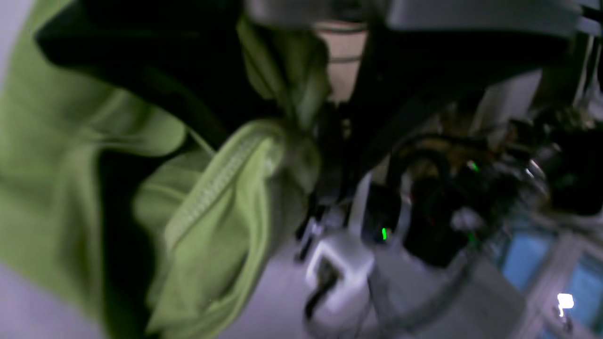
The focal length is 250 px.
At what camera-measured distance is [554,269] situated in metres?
1.313

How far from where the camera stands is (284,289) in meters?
0.380

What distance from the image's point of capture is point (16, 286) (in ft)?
0.574

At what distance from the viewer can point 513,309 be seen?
25.89 inches

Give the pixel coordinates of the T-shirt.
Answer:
[221,188]

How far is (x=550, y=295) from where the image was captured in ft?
4.164

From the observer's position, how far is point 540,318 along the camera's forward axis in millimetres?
1233
